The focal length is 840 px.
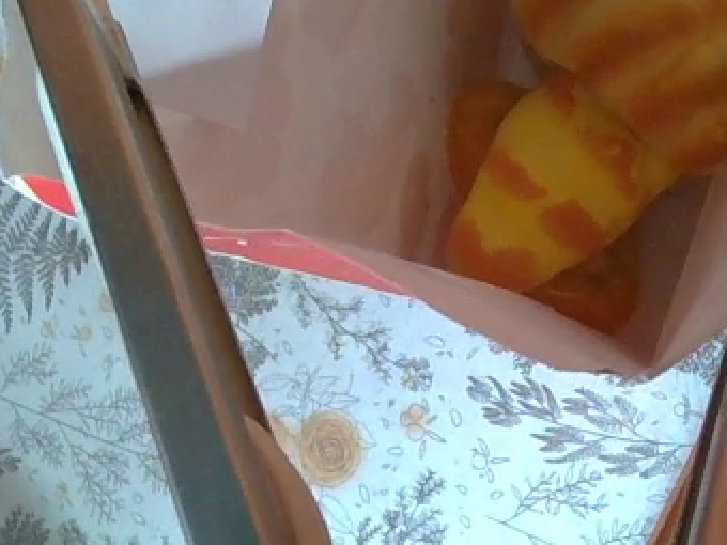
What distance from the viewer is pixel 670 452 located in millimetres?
341

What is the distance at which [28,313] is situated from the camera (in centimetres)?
55.8

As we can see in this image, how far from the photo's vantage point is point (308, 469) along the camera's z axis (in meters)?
0.43

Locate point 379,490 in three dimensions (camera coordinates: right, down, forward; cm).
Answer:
(0.8, 10.8, 41.1)

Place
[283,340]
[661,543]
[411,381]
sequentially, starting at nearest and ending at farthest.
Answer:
[661,543] < [411,381] < [283,340]

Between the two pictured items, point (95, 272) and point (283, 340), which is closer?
point (283, 340)

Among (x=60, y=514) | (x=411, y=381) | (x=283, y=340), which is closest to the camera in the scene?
(x=411, y=381)

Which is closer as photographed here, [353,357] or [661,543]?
[661,543]

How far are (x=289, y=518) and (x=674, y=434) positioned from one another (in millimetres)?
305

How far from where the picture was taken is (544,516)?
366 mm

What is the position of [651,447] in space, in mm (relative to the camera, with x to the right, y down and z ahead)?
(125, 76, 346)

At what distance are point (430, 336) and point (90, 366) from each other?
227 mm

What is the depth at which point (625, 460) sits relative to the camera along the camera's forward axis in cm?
35.1

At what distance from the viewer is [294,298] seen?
454mm

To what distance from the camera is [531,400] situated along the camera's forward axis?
377 mm

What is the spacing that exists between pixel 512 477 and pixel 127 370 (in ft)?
0.81

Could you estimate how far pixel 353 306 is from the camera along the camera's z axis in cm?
43.5

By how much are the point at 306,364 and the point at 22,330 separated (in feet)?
0.71

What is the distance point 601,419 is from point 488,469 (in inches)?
2.35

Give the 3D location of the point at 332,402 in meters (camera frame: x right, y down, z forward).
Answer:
(-0.015, 0.067, 0.433)

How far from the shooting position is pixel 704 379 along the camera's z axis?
0.34 metres

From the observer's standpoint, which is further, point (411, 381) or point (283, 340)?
point (283, 340)
